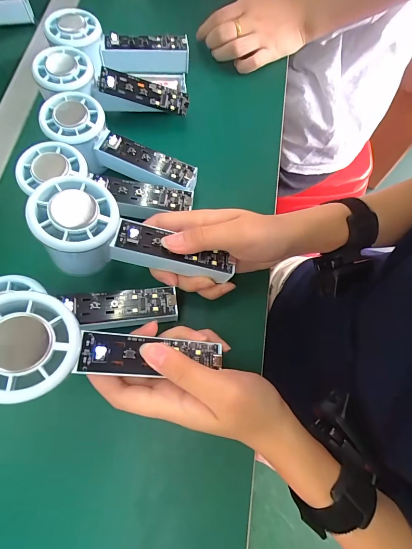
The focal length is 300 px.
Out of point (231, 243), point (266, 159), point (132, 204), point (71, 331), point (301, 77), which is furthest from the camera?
point (266, 159)

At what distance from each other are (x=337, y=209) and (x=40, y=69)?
1.051ft

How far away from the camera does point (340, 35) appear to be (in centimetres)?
38.7

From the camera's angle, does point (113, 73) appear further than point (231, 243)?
Yes

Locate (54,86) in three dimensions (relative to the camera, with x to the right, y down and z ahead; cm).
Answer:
(-14.7, -18.2, 28.8)

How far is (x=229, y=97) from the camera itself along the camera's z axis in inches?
15.41

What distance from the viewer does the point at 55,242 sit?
7.62 inches

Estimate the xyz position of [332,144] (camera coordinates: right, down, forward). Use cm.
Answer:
(19.9, -20.3, 46.7)

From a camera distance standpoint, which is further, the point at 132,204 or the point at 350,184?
the point at 350,184

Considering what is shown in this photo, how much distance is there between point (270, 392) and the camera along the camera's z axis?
21.1 cm

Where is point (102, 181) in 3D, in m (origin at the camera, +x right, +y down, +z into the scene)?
(-0.093, -0.084, 0.268)

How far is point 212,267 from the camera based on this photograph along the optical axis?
238 mm

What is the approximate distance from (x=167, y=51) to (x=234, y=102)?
0.343 ft

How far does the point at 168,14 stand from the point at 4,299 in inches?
22.19

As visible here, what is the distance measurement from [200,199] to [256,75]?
0.209 m

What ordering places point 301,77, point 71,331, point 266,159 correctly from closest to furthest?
point 71,331 → point 301,77 → point 266,159

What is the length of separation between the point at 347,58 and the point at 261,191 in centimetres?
21.5

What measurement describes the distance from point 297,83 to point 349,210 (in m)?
0.267

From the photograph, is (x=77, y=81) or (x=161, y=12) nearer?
(x=77, y=81)

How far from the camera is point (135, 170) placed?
0.955 feet

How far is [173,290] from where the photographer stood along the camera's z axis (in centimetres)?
25.0

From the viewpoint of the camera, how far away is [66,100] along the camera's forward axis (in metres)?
0.277

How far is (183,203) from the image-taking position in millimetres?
277
